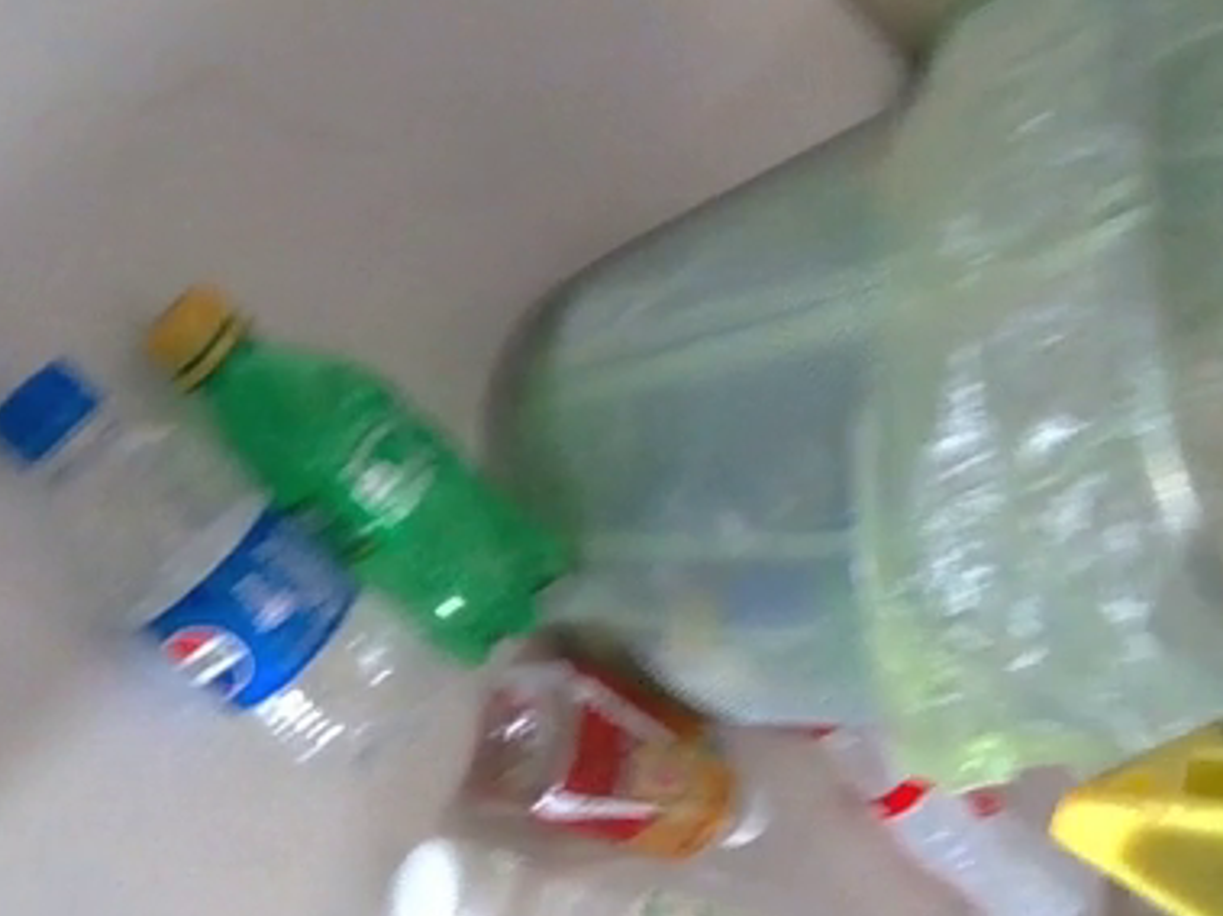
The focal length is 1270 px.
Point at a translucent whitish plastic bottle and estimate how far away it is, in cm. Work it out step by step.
Pixel: (179, 546)
Edge pixels: (6, 401), (398, 727)
Span in the image = sqrt((398 - 6)^2 + (727 - 401)^2) = 510 px
Actual span: about 16.2 cm
Distance = focal length * actual span / span in the image = 1270 * 16.2 / 510 = 40.3 cm
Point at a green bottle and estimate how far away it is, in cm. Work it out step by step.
Pixel: (314, 424)
Edge pixels: (176, 303), (533, 624)
Span in the image = sqrt((533 - 176)^2 + (624 - 303)^2) = 480 px
Actual span: about 16.2 cm
Distance = focal length * actual span / span in the image = 1270 * 16.2 / 480 = 42.9 cm
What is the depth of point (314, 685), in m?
0.39
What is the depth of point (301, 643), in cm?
38.3
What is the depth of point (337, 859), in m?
0.44
